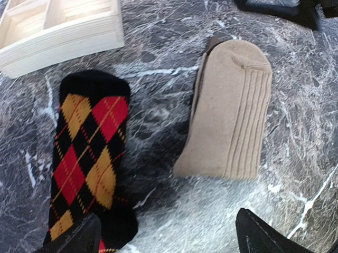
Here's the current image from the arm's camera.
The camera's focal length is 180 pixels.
Prompt: From the camera's perspective on the wrist, up or down to point at the pale compartmented tray near x=58, y=26?
Response: up

Prompt: Relative to my gripper, is the pale compartmented tray near x=58, y=26 on the left or the right?
Response: left

Prompt: my fingertips and the tan-beige ribbed cloth sock near x=229, y=113, less than 7.2 cm apart?
Response: No.

Prompt: Depth estimate for the pale compartmented tray near x=58, y=26, please. (Unit: centimeters)
Response: 13.4

